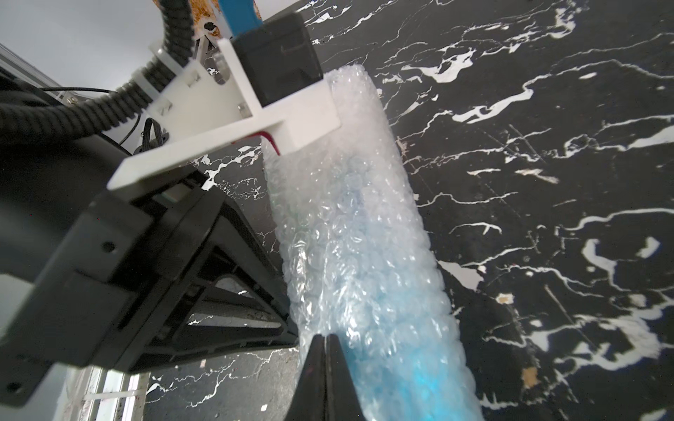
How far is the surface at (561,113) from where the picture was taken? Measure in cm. 15.3cm
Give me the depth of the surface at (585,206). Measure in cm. 13.0cm
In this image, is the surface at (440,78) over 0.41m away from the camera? no
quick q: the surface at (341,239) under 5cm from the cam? no
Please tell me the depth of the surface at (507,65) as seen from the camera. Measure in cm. 18.0cm
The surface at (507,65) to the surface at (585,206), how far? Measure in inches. 4.5in
